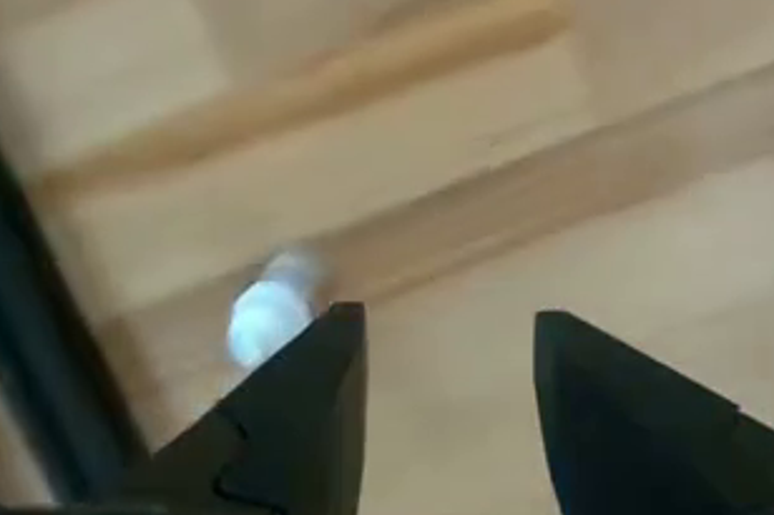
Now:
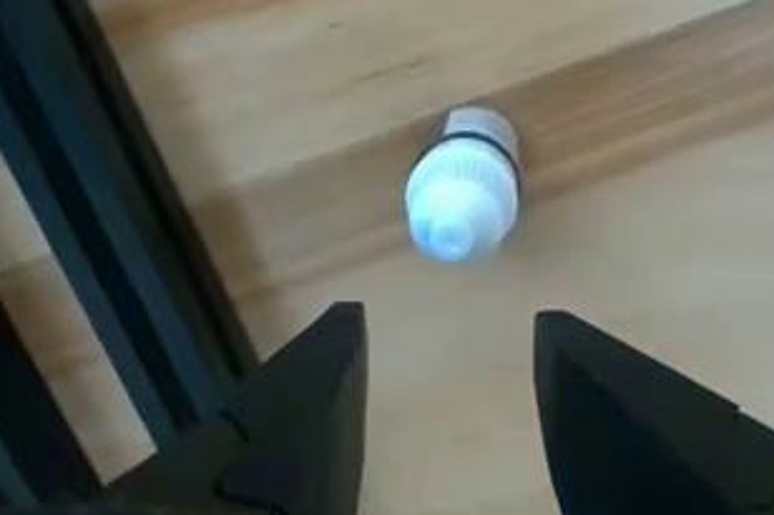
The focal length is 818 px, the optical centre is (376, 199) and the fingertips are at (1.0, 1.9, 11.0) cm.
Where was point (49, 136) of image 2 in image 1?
out of view
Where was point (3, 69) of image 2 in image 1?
out of view
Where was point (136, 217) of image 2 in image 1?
[49, 334]
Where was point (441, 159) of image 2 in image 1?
[266, 287]
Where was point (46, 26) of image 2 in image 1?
out of view
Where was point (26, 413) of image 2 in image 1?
out of view
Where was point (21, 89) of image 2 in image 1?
out of view
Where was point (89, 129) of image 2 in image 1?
[13, 271]
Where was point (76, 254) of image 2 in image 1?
[1, 363]
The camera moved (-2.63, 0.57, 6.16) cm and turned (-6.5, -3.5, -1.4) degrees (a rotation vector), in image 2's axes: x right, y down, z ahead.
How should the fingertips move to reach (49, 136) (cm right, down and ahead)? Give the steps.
In image 1: out of view, so can't triangulate
Depth by eye ≈ 15.7 cm
Right of the camera = (x − centre x) × depth / focal length = (49 − 376) × 15.7 / 818 = -6.3 cm
Down from the camera = (y − centre y) × depth / focal length = (136 − 199) × 15.7 / 818 = -1.2 cm
Offset = (right, down, depth) − fingertips = (-6.3, -1.2, 15.7) − (1.0, 1.9, 11.0) = (-7.3, -3.1, 4.7) cm
Between the fingers? no
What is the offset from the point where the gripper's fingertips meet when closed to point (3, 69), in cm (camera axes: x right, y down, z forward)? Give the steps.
In image 1: out of view, so can't triangulate
Depth by eye ≈ 15.3 cm
Right of the camera = (x − centre x) × depth / focal length = (3 − 376) × 15.3 / 818 = -7.0 cm
Down from the camera = (y − centre y) × depth / focal length = (69 − 199) × 15.3 / 818 = -2.4 cm
Offset = (right, down, depth) − fingertips = (-7.0, -2.4, 15.3) − (1.0, 1.9, 11.0) = (-8.0, -4.3, 4.3) cm
Between the fingers? no
